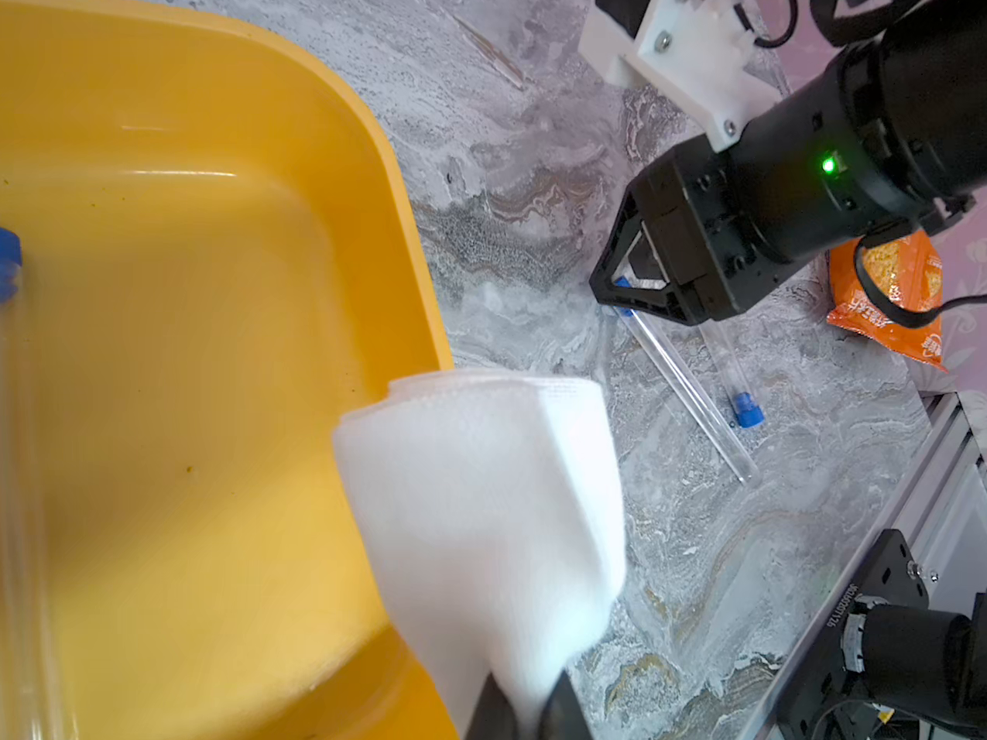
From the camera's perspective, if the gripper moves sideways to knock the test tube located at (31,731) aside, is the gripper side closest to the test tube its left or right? Left.
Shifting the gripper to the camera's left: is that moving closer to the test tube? Yes.
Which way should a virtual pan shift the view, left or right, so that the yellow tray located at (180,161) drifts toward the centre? Left.
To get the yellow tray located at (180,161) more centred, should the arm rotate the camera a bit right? No.
